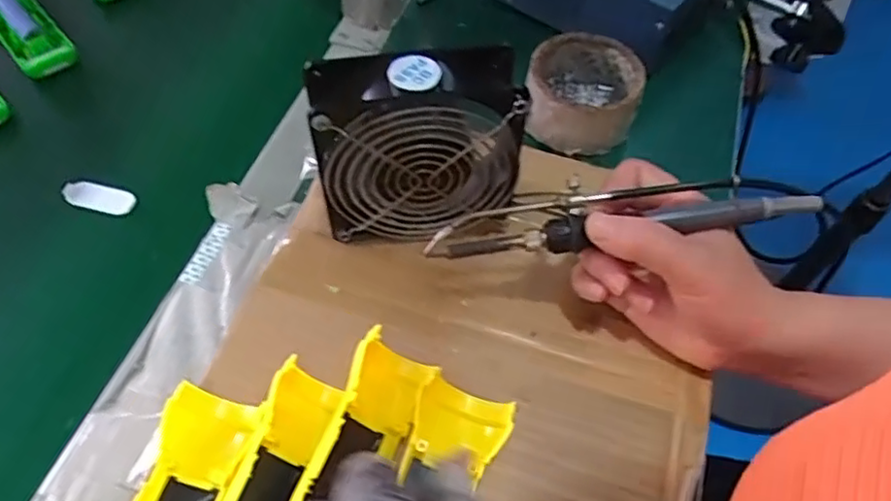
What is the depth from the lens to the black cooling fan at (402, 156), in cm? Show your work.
Edges: (308, 123), (525, 123)
Actual span across the view ≈ 13.3 cm
Span in pixels = 525 − 308 = 217 px
Focal length ≈ 650 px
Depth = focal length × actual span / span in pixels = 650 × 13.3 / 217 = 39.8 cm
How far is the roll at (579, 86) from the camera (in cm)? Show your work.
Edges: (587, 32), (587, 156)
Actual span across the view ≈ 9.4 cm
Span in pixels = 156 − 32 = 124 px
Depth = focal length × actual span / span in pixels = 650 × 9.4 / 124 = 49.3 cm
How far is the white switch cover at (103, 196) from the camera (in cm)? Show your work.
Edges: (62, 189), (135, 207)
Actual span across the view ≈ 5.4 cm
Span in pixels = √((135 − 62)² + (207 − 189)²) = 75 px
Depth = focal length × actual span / span in pixels = 650 × 5.4 / 75 = 46.8 cm
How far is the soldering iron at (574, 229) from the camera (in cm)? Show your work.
Edges: (423, 254), (809, 194)
Actual span across the view ≈ 21.5 cm
Span in pixels = √((809 − 423)² + (254 − 194)²) = 391 px
Depth = focal length × actual span / span in pixels = 650 × 21.5 / 391 = 35.7 cm
